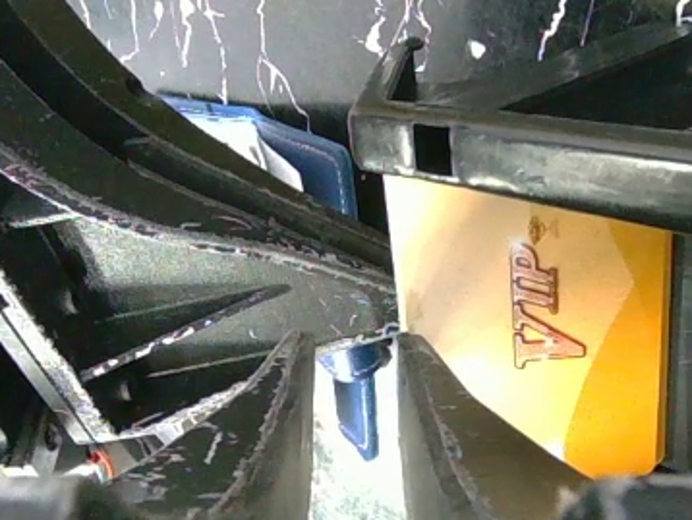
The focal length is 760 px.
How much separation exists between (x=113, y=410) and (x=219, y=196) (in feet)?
0.180

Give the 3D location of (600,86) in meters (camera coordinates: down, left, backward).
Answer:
(-0.027, -0.040, -0.116)

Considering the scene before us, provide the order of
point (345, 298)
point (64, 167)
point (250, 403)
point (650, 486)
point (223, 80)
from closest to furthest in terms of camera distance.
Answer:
1. point (650, 486)
2. point (250, 403)
3. point (64, 167)
4. point (345, 298)
5. point (223, 80)

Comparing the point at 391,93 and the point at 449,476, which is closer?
the point at 449,476

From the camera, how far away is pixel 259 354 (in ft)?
0.596

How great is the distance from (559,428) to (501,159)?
81mm

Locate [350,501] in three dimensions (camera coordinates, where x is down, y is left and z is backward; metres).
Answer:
(0.104, -0.002, -0.326)

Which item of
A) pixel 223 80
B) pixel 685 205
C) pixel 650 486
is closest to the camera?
pixel 650 486

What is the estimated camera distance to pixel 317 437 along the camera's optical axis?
32.7 centimetres

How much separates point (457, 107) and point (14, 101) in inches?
3.25

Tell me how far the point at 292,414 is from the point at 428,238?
0.127 feet

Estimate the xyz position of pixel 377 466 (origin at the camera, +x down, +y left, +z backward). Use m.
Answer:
(0.081, -0.013, -0.298)

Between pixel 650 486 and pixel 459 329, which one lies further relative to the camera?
pixel 459 329

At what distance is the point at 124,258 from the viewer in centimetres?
16.0

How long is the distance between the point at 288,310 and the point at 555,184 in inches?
3.69

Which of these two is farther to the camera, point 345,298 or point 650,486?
point 345,298

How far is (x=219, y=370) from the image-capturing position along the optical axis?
0.181 meters

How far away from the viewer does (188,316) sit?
16.9cm

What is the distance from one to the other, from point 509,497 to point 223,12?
8.95 inches

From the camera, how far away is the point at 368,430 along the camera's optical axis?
236 mm

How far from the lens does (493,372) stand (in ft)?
0.481

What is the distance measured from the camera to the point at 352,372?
217 millimetres

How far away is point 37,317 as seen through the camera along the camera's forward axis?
0.152 metres
